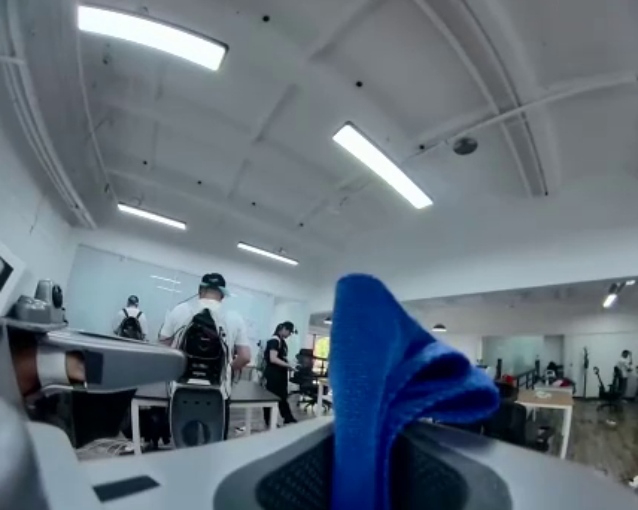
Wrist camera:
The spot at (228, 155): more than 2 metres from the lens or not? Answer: yes
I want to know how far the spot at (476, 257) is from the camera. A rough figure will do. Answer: 2.6 metres.
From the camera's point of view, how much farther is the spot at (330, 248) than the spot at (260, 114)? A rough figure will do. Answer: Something like 2.6 metres.
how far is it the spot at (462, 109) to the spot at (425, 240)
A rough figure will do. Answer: Just about 2.1 metres.
